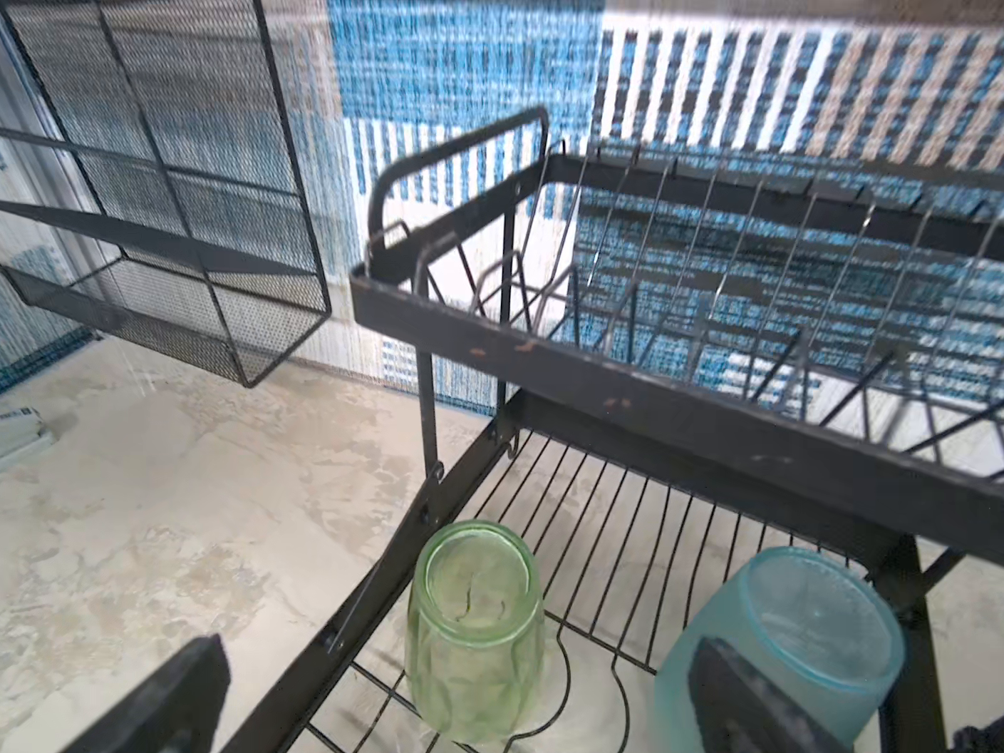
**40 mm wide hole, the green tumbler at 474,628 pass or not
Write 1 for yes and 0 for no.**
0

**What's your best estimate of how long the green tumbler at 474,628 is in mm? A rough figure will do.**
117 mm

